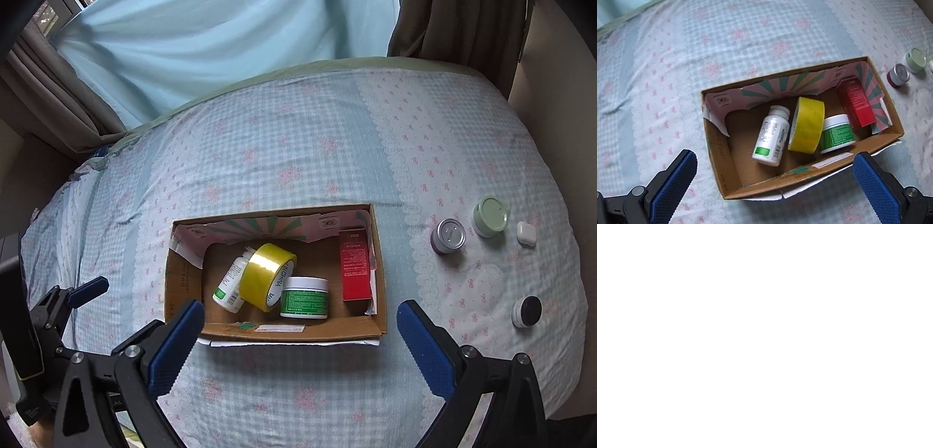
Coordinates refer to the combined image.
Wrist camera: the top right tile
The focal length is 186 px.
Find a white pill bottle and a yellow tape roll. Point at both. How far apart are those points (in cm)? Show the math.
White pill bottle: at (771, 136), depth ~ 31.0 cm
Yellow tape roll: at (806, 124), depth ~ 27.8 cm
Offset across the image ~ 5.9 cm
Depth offset = 31.0 - 27.8 = 3.2 cm
Distance = sqrt(offset across the image**2 + depth offset**2) = sqrt(5.9**2 + 3.2**2) = 6.7 cm
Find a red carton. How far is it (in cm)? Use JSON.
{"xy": [856, 105], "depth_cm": 34.5}
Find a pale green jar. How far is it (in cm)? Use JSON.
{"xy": [916, 60], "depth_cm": 40.1}
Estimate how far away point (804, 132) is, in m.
0.277
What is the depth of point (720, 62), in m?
0.414
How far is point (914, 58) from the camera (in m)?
0.401
